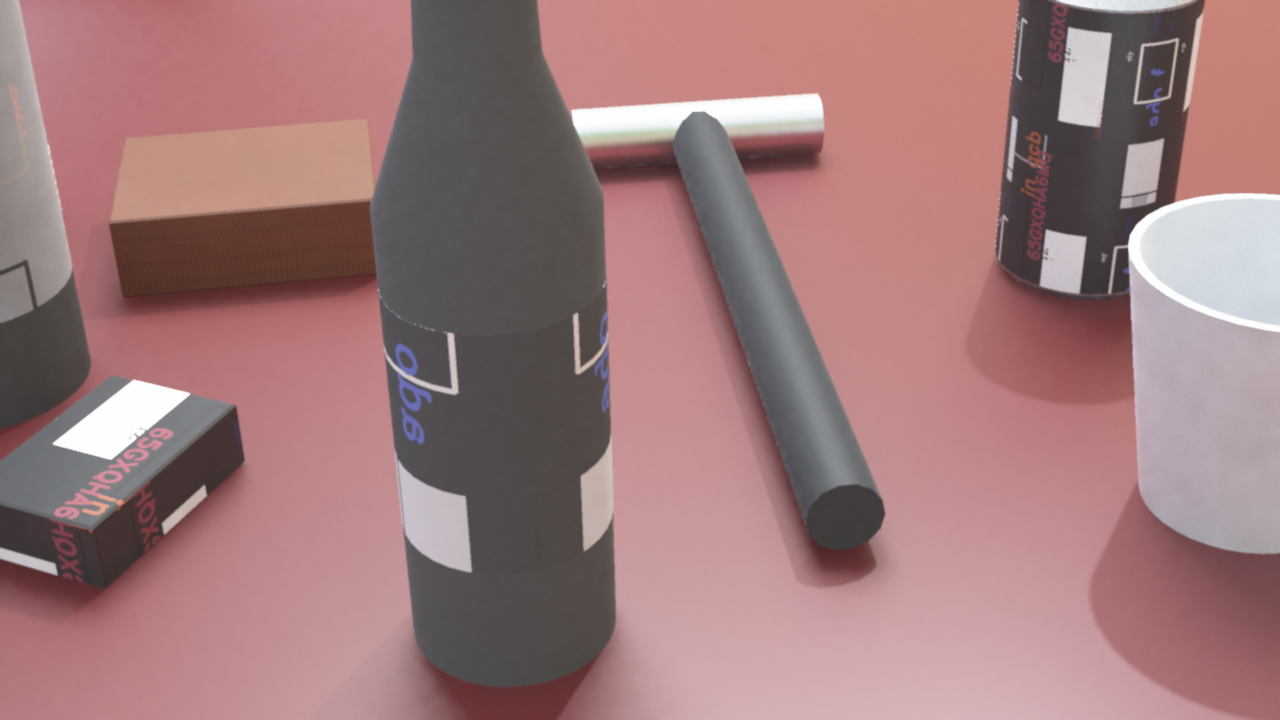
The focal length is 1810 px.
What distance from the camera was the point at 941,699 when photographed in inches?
19.84

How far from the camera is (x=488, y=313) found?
0.45 m

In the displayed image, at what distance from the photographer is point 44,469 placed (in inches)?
22.30

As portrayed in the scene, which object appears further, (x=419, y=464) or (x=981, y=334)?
(x=981, y=334)

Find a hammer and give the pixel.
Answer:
(757, 284)

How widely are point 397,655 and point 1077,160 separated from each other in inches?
12.33

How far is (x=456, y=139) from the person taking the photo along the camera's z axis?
1.428 ft

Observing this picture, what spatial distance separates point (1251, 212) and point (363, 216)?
0.33 meters

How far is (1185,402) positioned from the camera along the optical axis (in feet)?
1.76

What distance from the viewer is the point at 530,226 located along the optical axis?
442 millimetres

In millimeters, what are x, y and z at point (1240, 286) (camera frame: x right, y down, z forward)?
(195, -24, 587)

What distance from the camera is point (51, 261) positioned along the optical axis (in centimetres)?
62.5

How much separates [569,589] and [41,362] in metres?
0.24

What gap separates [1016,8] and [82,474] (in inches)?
23.51

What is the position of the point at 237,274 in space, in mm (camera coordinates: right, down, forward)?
(-159, -34, 713)

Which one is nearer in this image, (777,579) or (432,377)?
(432,377)

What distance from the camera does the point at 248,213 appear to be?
0.70 m

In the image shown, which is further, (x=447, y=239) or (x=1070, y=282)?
(x=1070, y=282)
